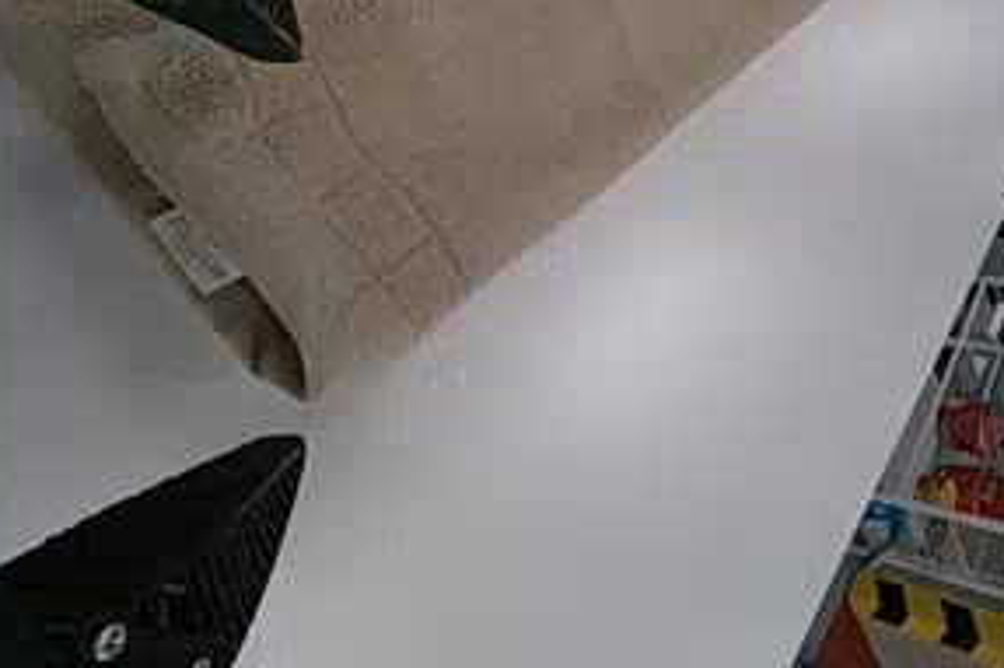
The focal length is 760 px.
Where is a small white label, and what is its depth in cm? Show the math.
Pixel: (211, 271)
Endpoints: (168, 213), (223, 285)
Apparent size = sqrt((223 - 168)**2 + (285 - 213)**2) = 91 px
Actual size ~ 2.6 cm
Depth = focal length * actual size / apparent size = 760 * 2.6 / 91 = 21.7 cm
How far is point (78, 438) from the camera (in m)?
0.213
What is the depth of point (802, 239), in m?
0.485
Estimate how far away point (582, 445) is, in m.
0.350
